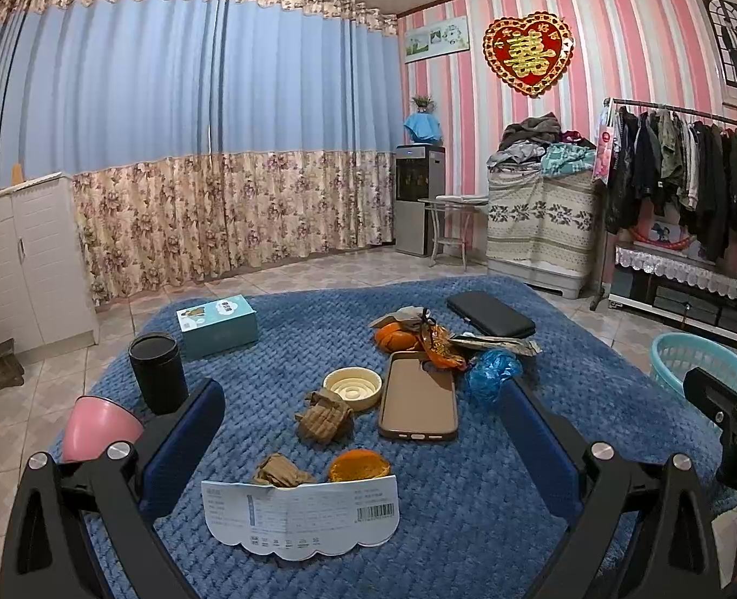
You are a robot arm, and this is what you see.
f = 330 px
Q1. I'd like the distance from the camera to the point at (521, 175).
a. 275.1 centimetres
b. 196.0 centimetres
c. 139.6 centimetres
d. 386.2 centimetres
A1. b

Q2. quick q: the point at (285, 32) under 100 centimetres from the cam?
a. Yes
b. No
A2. b

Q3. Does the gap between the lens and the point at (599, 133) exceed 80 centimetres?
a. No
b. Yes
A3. b

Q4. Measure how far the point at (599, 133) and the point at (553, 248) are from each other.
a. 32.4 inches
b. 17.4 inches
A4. a

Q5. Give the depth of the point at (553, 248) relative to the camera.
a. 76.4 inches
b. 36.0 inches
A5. a

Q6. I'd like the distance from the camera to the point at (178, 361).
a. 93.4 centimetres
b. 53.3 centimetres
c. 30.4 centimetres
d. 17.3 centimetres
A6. c

